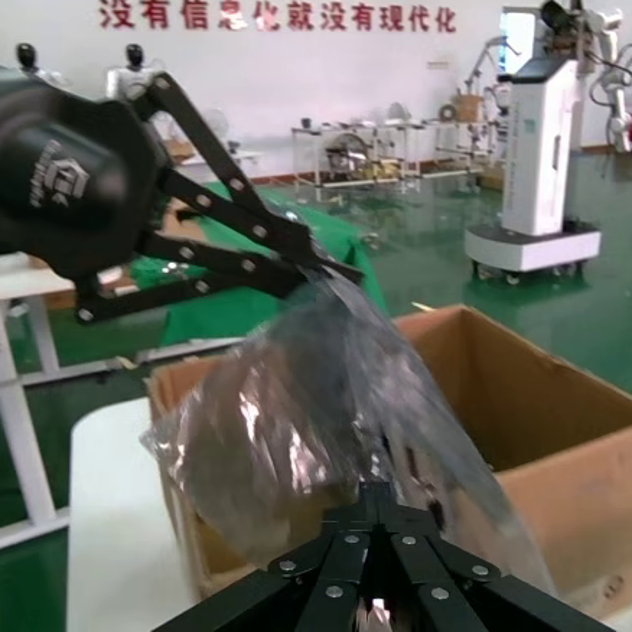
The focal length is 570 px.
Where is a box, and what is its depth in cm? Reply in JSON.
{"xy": [606, 472], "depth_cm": 35.5}
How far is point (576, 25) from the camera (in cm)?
292.5
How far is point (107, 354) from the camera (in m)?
2.518
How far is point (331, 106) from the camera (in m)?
6.277
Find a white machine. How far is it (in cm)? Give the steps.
Location: (533, 238)
Endpoints: (524, 271), (602, 13)
Span in pixels = √((602 - 524)² + (271 - 13)²) = 270 px
Actual span ≈ 135.4 cm
Distance from the camera = focal length · actual span / span in pixels = 570 · 135.4 / 270 = 285.8 cm
